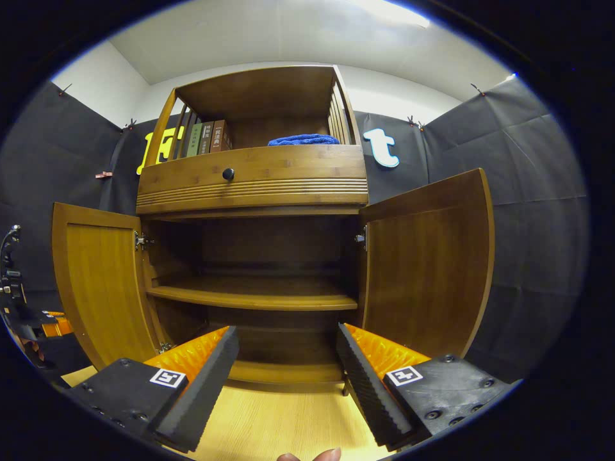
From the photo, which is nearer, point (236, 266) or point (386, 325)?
point (386, 325)

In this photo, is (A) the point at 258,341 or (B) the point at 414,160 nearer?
(A) the point at 258,341

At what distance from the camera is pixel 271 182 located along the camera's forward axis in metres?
0.399

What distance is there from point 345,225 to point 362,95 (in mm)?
1224

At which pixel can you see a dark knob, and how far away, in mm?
[228,173], 376 mm

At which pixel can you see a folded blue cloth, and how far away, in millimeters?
(303, 139), 501 millimeters

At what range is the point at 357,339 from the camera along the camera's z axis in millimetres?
117

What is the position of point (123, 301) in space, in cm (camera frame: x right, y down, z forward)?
(-41.8, 18.7, 30.1)

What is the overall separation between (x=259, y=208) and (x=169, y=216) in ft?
0.728

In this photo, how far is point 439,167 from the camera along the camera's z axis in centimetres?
99.1

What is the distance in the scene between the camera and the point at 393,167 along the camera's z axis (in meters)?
1.044

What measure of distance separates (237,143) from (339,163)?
0.589 m

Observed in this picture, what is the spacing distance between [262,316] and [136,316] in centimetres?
50.7

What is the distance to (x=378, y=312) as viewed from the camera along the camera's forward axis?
32.4 centimetres

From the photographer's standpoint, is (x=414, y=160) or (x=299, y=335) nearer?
(x=299, y=335)

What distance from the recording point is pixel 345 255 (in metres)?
0.636

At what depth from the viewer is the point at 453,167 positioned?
86.6 centimetres

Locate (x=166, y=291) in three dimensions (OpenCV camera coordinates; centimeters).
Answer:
(-35.9, 17.8, 41.8)

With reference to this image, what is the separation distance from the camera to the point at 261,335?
2.328 feet
